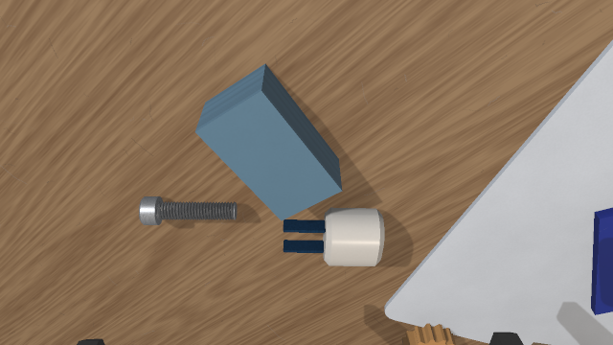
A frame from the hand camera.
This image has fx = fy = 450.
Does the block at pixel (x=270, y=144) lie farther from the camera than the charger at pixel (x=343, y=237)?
no
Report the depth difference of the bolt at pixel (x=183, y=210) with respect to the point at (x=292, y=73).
30 mm
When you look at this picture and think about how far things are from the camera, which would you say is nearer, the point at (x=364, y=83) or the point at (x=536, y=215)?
the point at (x=364, y=83)
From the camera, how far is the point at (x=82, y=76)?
161 mm
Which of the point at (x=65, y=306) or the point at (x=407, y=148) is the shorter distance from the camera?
the point at (x=407, y=148)
